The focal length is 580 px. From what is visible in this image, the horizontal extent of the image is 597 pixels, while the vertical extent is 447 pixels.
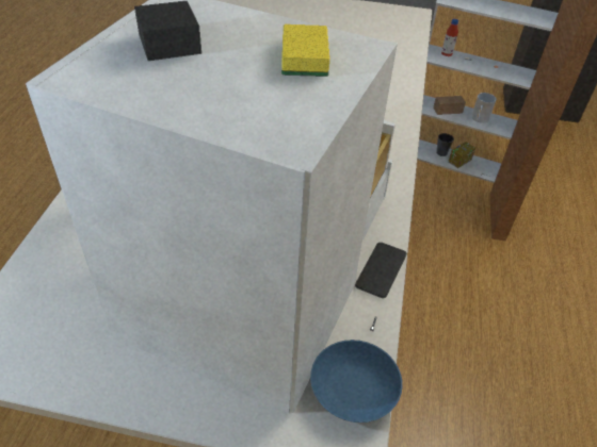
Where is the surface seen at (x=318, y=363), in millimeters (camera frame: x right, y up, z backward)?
(36, -255, -1045)

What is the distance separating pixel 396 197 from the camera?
55.77 inches

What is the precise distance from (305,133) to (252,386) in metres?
0.52

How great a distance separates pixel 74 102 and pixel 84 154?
82 mm

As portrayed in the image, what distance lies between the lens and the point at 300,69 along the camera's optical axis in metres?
0.75

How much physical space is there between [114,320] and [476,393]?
1416mm

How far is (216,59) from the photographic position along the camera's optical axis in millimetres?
776

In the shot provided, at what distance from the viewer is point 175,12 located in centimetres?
77.6

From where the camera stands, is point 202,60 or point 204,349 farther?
point 204,349

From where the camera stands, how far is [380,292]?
3.918ft

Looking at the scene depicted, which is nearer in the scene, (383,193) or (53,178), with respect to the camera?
(383,193)

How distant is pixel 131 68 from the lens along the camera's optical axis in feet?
2.46

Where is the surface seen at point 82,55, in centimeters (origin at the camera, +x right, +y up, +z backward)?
(-28.7, 22.3, -76.8)

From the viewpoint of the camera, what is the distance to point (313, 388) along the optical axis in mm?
998

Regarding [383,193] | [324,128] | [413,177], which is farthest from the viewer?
[413,177]

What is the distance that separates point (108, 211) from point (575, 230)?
7.696 feet

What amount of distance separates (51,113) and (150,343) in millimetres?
483

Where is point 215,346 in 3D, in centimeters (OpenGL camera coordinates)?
(-13.7, -20.5, -95.4)

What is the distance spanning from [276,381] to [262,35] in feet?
1.79

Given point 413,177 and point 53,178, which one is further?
point 53,178

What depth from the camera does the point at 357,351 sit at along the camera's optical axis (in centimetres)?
107.6

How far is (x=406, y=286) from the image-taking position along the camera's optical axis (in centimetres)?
233.2

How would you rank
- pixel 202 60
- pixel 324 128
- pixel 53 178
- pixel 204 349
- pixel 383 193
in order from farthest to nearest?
pixel 53 178 → pixel 383 193 → pixel 204 349 → pixel 202 60 → pixel 324 128
